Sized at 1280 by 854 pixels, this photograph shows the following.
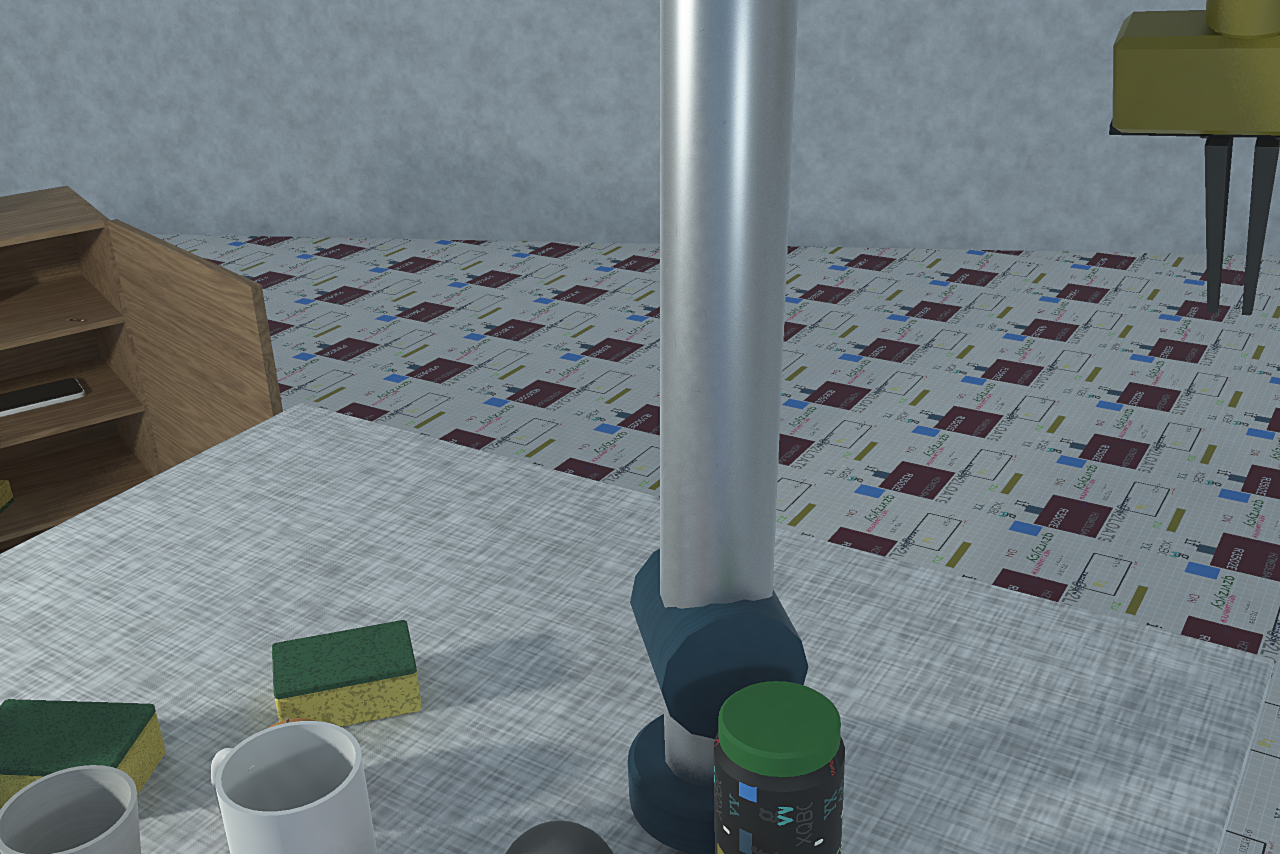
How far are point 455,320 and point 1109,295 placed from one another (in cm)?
173.3

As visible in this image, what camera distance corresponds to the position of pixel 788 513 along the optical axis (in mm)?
2428

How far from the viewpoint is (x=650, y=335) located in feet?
10.769

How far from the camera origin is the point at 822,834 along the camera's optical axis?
649 mm

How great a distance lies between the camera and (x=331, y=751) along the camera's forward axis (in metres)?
0.714

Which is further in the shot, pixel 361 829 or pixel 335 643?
pixel 335 643

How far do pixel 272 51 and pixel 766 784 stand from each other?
12.292 feet

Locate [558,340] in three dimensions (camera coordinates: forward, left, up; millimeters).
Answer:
(3274, 206, 219)

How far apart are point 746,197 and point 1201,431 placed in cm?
235.4

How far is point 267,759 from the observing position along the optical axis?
71.0 centimetres

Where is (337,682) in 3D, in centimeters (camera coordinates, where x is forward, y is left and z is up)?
(85.6, 20.0, -16.9)

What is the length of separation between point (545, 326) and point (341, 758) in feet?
8.838

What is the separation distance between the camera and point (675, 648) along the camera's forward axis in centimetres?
69.1

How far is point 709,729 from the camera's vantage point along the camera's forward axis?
716mm

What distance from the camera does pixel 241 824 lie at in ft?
2.139

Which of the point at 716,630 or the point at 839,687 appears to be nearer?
the point at 716,630

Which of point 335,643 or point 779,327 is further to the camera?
point 335,643
